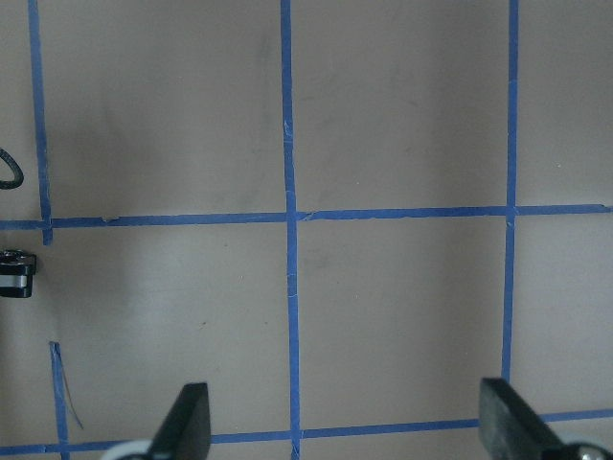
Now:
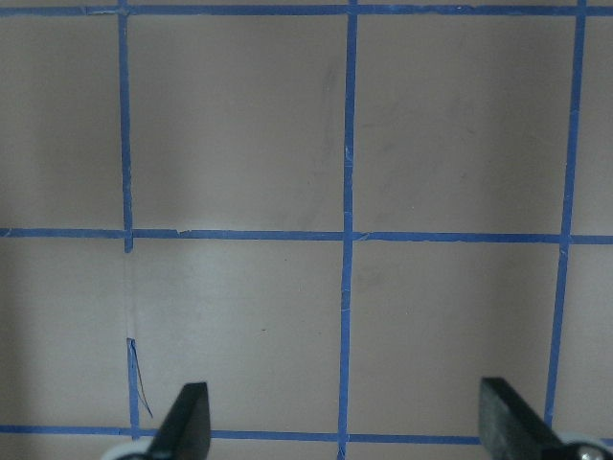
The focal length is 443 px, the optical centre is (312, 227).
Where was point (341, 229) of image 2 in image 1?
[284, 209]
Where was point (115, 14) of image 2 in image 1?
out of view
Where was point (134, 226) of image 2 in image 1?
[53, 215]
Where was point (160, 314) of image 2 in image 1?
[87, 313]
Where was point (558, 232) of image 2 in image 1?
[504, 204]
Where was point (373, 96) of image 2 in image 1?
[310, 67]
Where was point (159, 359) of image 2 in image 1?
[88, 364]
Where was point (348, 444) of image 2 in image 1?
[302, 441]
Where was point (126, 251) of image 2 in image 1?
[45, 244]
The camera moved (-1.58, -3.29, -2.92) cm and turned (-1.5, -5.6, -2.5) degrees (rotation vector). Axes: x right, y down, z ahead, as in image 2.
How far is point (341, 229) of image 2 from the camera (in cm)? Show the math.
In image 1: (284, 209)
Lens distortion: small
Without the rotation = (284, 209) rotated by (1.5, 5.6, 2.5) degrees = (328, 197)
Disparity in y = 197 - 229 = -32 px
Pixels from centre = 197 - 227 = -30 px
Depth = (focal length * move down - pixels from centre * move ahead) / disparity = (443 * (-3.29) - (-30) * (-2.92)) / (-32) = (-1457.47 - 87.6) / (-32) = -1545.07 / (-32) = 48.3 cm
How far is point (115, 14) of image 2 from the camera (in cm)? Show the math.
In image 1: out of view, so can't triangulate
Estimated depth: about 46.6 cm
